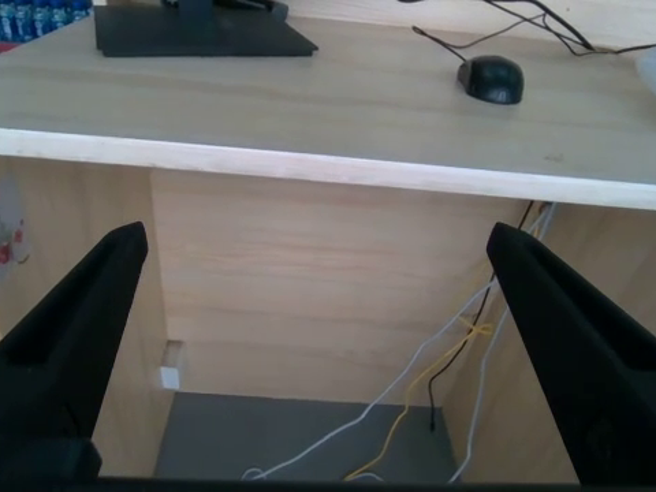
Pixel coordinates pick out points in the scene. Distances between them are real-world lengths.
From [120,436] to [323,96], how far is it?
0.666 meters

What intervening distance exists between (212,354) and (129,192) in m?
0.530

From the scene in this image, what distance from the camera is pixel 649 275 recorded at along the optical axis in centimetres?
61.7

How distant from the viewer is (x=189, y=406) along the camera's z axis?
3.555 feet

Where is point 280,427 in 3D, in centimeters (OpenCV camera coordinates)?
(-12.2, 45.2, 108.0)

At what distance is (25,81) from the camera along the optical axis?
309 millimetres

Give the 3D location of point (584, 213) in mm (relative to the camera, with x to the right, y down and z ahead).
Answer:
(403, -51, 737)

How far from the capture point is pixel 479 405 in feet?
3.295

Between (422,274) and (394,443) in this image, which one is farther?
(394,443)

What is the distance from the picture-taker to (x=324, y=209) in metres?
0.810

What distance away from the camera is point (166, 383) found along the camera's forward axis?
973 mm

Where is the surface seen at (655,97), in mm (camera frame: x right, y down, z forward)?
(333, -152, 483)

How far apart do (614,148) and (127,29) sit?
445 mm

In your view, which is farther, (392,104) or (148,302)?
(148,302)

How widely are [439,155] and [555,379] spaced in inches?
8.53

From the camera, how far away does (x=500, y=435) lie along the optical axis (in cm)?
92.1

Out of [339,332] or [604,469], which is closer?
[604,469]

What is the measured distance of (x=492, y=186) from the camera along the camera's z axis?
29.3 cm

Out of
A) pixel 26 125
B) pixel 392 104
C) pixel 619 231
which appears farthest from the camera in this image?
pixel 619 231

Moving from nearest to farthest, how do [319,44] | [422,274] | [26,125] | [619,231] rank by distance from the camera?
[26,125], [319,44], [619,231], [422,274]

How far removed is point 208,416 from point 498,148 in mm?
996

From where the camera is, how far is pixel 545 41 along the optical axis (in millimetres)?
652

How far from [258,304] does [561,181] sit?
73.3cm
